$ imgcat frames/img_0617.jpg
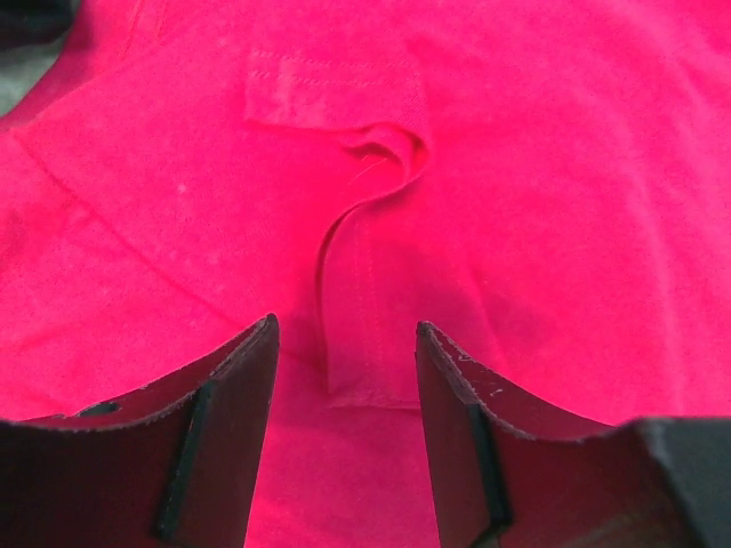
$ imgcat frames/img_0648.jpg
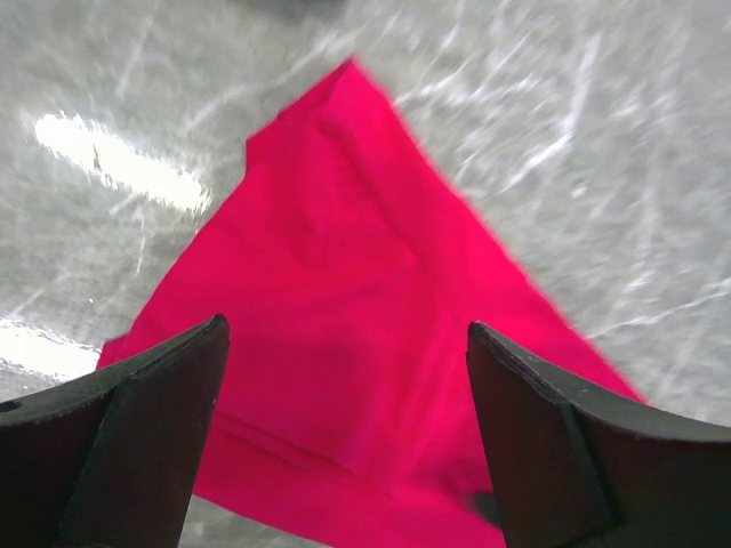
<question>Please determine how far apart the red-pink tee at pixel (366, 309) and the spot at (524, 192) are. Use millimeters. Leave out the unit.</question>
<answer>156</answer>
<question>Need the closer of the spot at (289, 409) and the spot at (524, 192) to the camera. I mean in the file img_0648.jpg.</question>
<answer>spot at (289, 409)</answer>
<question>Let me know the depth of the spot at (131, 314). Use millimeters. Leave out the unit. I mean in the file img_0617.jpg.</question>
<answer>158</answer>
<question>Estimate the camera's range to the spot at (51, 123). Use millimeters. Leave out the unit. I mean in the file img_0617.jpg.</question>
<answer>153</answer>
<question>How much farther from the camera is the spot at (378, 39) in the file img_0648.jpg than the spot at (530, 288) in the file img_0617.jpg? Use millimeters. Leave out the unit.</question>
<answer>95</answer>
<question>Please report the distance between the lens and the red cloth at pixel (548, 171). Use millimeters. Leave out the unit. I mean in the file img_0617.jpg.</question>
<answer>182</answer>
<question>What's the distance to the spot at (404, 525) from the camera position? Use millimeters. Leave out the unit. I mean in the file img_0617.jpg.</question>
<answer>184</answer>
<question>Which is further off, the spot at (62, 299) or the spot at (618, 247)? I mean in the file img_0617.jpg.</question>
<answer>spot at (618, 247)</answer>
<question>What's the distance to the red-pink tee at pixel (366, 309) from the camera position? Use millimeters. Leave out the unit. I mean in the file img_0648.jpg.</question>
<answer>279</answer>
